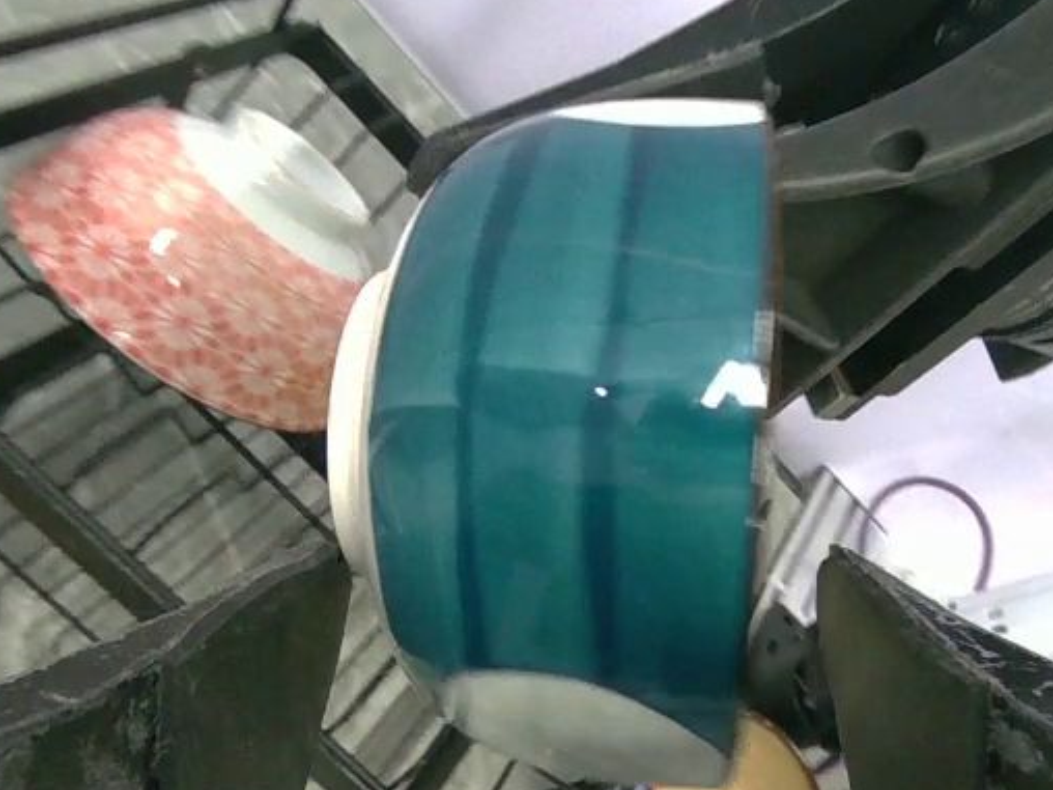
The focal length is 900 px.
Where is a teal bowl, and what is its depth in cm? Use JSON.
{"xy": [554, 378], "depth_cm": 10.2}
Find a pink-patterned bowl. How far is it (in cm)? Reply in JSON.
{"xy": [187, 216], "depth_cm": 23.4}
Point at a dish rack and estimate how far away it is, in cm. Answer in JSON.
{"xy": [40, 496], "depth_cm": 21.3}
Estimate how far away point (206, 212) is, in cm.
23.7
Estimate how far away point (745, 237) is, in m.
0.106
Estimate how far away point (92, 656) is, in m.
0.096
